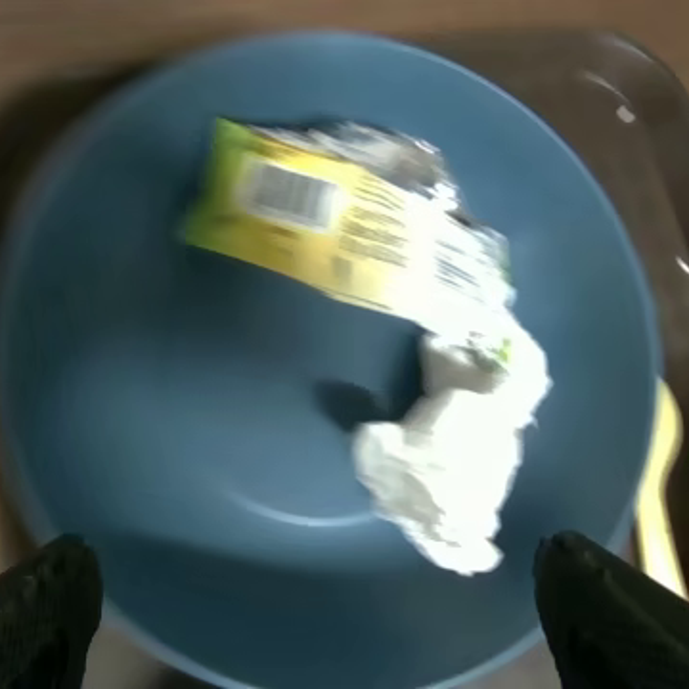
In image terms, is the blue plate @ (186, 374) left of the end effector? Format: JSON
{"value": true}
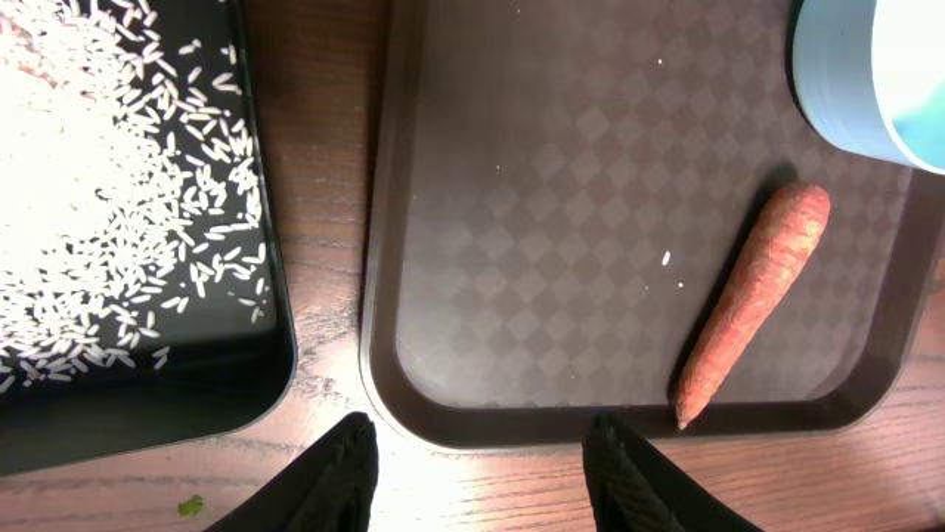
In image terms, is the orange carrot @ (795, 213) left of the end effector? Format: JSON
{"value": false}
